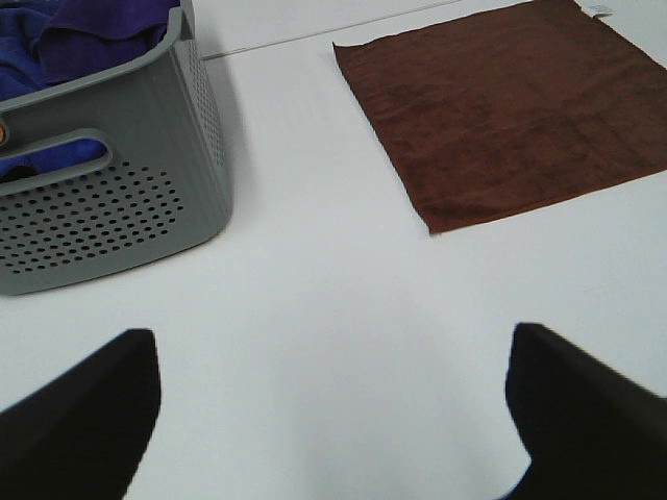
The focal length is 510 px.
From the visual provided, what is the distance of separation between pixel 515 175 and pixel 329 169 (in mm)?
180

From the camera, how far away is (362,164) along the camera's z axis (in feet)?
1.719

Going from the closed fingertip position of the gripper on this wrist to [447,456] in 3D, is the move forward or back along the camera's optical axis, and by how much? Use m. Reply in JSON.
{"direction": "forward", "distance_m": 0.216}

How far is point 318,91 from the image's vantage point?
2.009ft

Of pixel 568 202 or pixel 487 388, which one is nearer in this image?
pixel 487 388

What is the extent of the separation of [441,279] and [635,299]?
144 mm

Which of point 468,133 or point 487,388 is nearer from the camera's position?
point 487,388

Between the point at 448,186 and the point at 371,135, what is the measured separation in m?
0.110

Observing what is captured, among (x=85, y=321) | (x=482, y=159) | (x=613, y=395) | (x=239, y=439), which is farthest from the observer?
(x=482, y=159)

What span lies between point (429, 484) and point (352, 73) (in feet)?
1.519

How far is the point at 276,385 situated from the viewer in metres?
0.381

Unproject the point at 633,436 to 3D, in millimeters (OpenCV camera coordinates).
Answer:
(44, 31, 76)

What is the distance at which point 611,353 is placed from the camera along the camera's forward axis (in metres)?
0.370

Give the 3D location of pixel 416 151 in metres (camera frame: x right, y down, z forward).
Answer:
(0.087, -0.077, 0.525)

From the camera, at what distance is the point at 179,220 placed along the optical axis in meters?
0.440

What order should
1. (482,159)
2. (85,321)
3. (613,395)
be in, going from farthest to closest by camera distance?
(482,159) > (85,321) > (613,395)

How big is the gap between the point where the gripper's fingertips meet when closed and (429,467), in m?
0.254

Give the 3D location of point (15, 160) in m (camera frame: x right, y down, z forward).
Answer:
(-0.220, -0.046, 0.362)

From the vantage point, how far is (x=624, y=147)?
499 millimetres

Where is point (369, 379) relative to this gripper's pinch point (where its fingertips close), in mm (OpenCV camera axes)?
(28, 80, 256)

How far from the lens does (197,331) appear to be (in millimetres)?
417

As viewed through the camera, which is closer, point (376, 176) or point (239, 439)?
point (239, 439)

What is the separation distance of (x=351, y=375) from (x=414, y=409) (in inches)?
1.99

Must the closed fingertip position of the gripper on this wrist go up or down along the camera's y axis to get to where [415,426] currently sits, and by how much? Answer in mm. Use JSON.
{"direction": "down", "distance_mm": 104}

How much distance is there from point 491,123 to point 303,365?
32.2 centimetres

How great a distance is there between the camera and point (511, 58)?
2.004ft

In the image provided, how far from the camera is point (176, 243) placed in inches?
18.03
